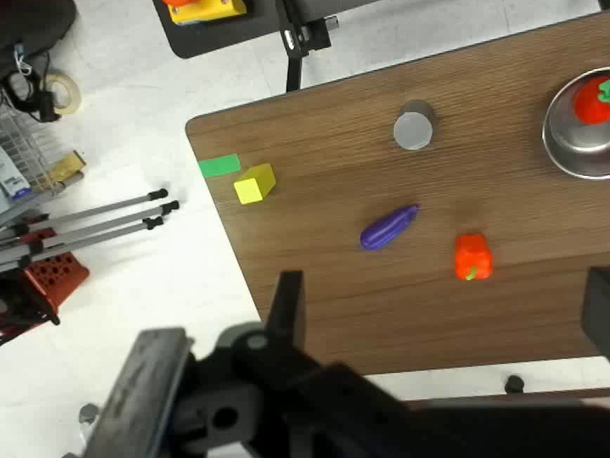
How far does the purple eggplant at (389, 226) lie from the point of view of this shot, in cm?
65.5cm
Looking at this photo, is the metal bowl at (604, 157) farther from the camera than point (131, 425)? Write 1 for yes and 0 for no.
1
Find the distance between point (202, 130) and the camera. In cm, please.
70.1cm
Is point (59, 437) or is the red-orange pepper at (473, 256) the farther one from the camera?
Point (59, 437)
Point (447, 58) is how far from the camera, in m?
0.574m
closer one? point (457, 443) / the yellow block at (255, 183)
Point (457, 443)
